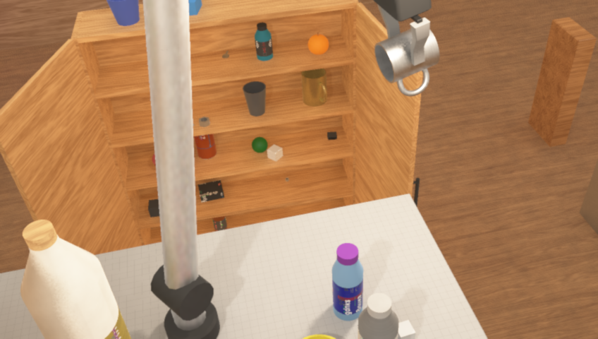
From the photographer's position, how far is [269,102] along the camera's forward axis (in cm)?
197.6

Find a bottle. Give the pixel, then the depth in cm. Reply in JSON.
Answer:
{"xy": [68, 289], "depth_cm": 63.4}

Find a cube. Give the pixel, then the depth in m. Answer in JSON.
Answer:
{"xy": [405, 330], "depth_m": 0.834}

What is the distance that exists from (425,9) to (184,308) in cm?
56.0

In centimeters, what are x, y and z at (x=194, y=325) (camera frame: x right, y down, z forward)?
(-14.7, 22.0, 83.7)

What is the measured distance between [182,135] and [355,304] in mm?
369

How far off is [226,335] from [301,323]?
111mm

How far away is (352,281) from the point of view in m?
0.821

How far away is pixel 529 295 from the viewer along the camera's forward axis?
200.4 cm

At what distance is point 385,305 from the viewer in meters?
0.739

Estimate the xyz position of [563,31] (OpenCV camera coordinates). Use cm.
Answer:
(103.9, -54.2, 234.2)

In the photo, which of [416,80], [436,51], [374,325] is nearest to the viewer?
[374,325]

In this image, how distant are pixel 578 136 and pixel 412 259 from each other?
199.9cm

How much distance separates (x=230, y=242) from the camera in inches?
39.83

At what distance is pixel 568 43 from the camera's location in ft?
7.613

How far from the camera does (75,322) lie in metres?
0.654

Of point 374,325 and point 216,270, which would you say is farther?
point 216,270

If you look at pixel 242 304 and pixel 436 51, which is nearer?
pixel 242 304

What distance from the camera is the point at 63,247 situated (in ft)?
2.086

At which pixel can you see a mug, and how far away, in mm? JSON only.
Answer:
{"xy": [403, 60], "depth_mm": 968}
